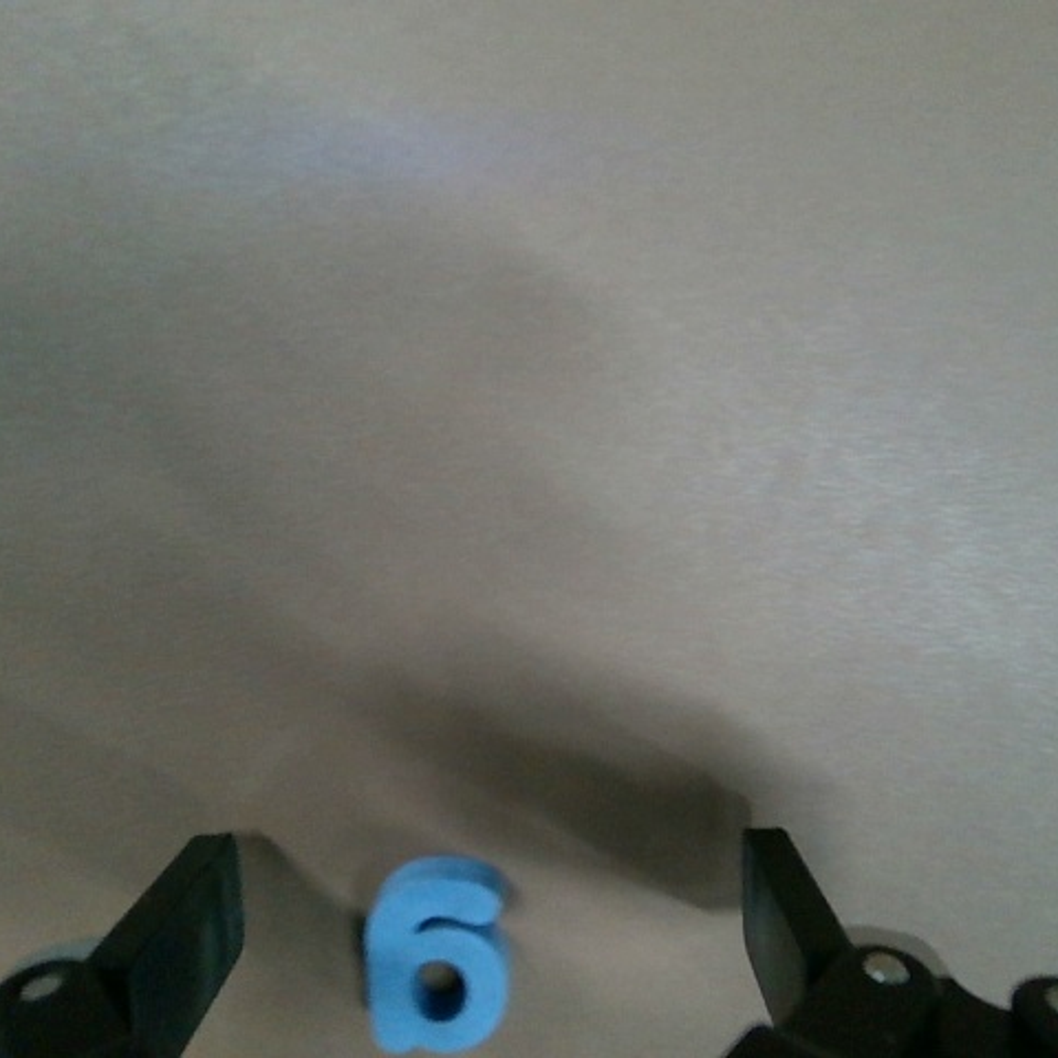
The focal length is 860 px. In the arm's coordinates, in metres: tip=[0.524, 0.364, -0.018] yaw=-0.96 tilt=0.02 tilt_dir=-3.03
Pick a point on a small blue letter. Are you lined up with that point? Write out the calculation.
Small blue letter: pixel (433, 955)
Going straight down, the gripper lands at: (493, 842)
Error right in the picture: about -0.010 m
Error up in the picture: about -0.009 m
Picture right, in the arm's axes = (cos(yaw), sin(yaw)) = (cos(-0.96), sin(-0.96)) = (0.574, -0.819)
Picture up, in the arm's axes = (-sin(yaw), cos(yaw)) = (0.819, 0.574)
Move = error right * picture right + error up * picture up = -0.010 * (0.574, -0.819) + (-0.009) * (0.819, 0.574) = (-0.013, 0.003) m
Goal = tip + move = (0.524, 0.364) + (-0.013, 0.003) = (0.511, 0.367) m
Distance to move = sqrt((-0.013)^2 + 0.003^2) = 0.013 m
Lined up (within 0.02 m)? 0.013 < 0.02, so yes
